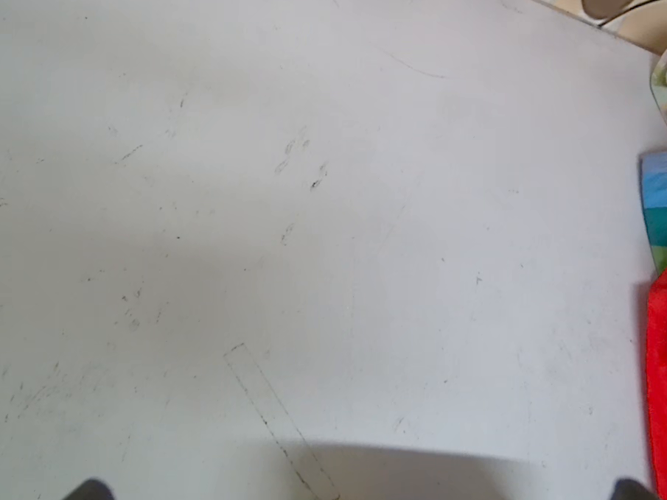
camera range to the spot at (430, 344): 30 centimeters
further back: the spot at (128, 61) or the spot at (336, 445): The spot at (128, 61)
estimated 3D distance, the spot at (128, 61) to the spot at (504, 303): 29 centimeters
